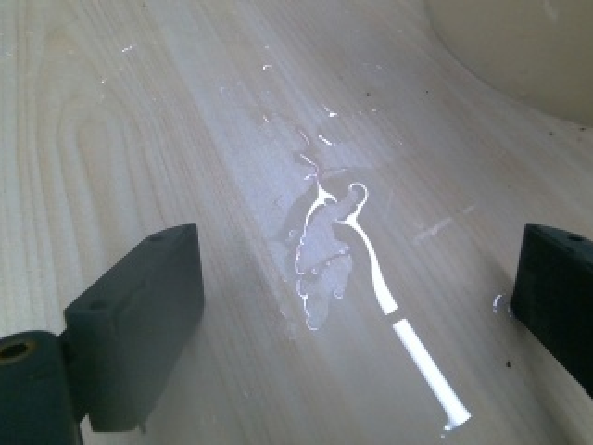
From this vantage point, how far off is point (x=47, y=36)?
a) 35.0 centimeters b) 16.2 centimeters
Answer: b
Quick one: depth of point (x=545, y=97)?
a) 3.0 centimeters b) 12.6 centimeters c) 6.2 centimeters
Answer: b
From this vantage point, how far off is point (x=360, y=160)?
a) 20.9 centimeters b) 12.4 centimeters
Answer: b
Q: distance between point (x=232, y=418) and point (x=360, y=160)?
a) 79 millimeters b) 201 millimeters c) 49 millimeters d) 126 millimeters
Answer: a
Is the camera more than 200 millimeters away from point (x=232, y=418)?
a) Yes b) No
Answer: b
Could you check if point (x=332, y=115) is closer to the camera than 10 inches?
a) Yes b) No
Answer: a
